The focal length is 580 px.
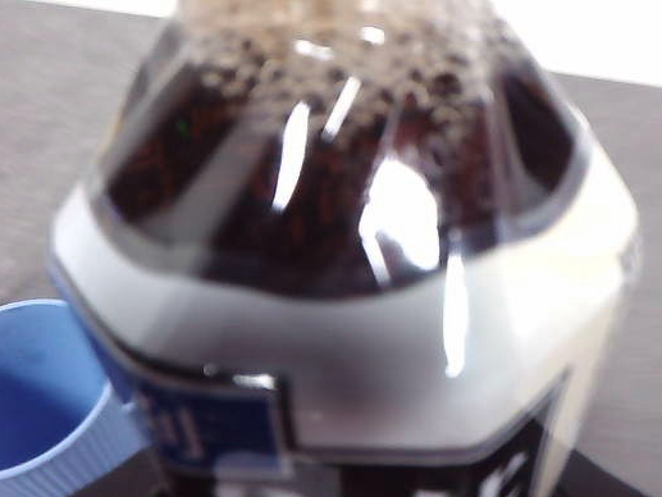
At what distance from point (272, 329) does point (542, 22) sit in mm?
542

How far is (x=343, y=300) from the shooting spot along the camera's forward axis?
0.133 m

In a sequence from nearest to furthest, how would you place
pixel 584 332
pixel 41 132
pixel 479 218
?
1. pixel 479 218
2. pixel 584 332
3. pixel 41 132

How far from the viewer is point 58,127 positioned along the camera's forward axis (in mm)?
551

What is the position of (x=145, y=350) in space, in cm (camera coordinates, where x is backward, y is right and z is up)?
(-14.2, -4.5, -2.5)

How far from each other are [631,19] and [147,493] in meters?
0.603

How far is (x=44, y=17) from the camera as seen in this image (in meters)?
0.697

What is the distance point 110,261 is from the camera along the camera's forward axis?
0.492 feet

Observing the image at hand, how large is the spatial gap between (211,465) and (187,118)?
0.358ft

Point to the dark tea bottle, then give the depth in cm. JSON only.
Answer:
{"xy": [343, 293], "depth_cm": 13.4}

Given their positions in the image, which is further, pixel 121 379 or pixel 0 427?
pixel 0 427

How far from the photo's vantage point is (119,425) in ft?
0.814

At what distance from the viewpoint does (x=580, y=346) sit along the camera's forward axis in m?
0.258

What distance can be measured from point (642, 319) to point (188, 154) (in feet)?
1.197

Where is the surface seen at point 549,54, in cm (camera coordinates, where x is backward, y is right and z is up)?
(-58.3, 22.1, 19.6)

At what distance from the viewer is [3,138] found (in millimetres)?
537

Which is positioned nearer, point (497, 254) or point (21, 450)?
point (497, 254)

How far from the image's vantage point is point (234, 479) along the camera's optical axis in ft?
0.196
